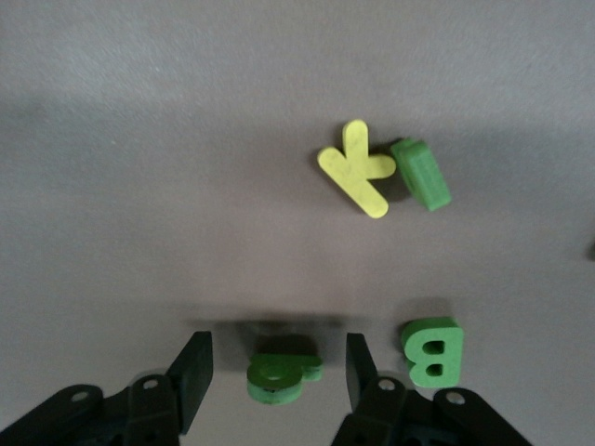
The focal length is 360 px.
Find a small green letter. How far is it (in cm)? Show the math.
Pixel: (432, 339)
Edge pixels: (404, 352), (461, 352)
Span in the image = 461 - 404 = 57 px
True span ~ 2.4 cm
Distance from the camera = focal length * true span / span in the image = 360 * 2.4 / 57 = 15.2 cm
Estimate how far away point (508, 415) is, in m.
0.175
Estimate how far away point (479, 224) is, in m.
0.146
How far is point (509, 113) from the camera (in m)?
0.133
